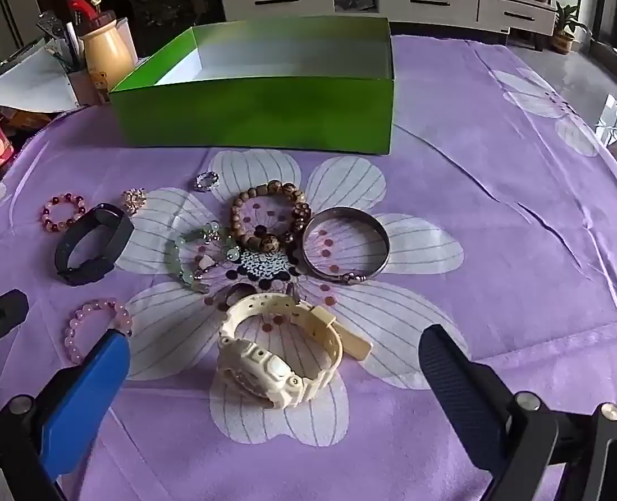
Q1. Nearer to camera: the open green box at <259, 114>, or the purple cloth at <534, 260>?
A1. The purple cloth

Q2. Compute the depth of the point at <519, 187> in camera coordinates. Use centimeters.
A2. 26.1 centimeters

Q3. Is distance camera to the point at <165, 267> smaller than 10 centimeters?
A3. No

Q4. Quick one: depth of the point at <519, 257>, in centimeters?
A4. 21.9 centimeters

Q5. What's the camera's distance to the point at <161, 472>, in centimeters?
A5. 14.8 centimeters

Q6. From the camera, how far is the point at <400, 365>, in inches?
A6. 7.2 inches

